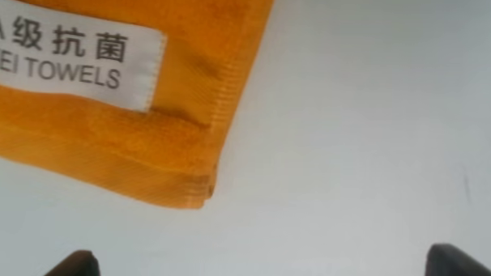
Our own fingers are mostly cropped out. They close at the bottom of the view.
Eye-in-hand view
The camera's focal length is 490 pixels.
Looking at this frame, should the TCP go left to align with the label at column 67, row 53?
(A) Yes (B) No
(A) Yes
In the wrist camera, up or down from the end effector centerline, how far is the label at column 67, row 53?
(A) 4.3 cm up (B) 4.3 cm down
(A) 4.3 cm up
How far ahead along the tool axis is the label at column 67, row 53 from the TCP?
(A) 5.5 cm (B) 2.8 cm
(A) 5.5 cm
